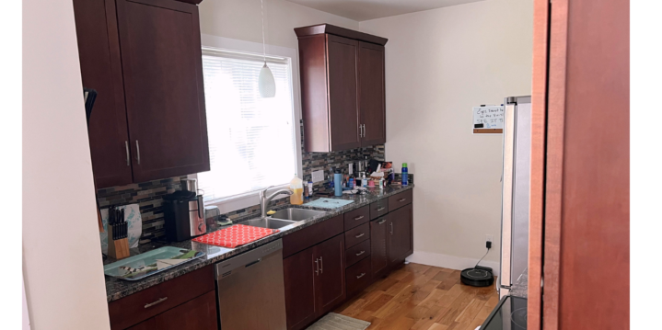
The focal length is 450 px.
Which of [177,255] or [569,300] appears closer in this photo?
[569,300]

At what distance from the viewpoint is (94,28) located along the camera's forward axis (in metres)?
2.08

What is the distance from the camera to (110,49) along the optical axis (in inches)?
84.9

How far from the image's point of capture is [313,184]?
13.8 feet

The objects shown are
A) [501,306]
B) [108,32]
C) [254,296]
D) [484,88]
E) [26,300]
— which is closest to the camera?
[26,300]

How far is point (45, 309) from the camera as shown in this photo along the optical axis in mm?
1106

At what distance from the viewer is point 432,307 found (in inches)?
145

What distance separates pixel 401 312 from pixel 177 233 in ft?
6.29

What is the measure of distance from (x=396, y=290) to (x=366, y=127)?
1.59 m

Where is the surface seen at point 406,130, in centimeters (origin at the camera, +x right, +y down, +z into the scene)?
(79, -37, 469)

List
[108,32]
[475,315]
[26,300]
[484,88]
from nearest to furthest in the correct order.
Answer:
[26,300] → [108,32] → [475,315] → [484,88]

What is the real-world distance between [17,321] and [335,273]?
3.11 m

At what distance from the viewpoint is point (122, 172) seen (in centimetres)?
223

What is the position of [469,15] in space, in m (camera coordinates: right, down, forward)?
(1.29, -1.40, 4.22)

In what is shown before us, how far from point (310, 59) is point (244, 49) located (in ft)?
2.32

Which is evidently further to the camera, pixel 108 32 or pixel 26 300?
pixel 108 32

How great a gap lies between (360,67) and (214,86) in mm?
1590

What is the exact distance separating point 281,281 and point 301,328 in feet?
1.62

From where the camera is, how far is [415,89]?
458 cm

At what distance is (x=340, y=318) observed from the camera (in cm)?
349

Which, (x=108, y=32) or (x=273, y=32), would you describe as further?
(x=273, y=32)

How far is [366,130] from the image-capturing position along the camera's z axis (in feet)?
14.5

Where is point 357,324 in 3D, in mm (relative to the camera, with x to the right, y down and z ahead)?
(205, 1222, 3392)
